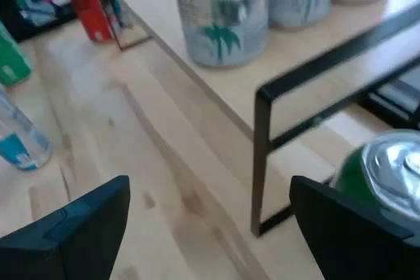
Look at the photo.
the green can located at (400, 183) horizontal side vs hand ... right
axial distance tip to the green can located at (400, 183) ... 21 mm
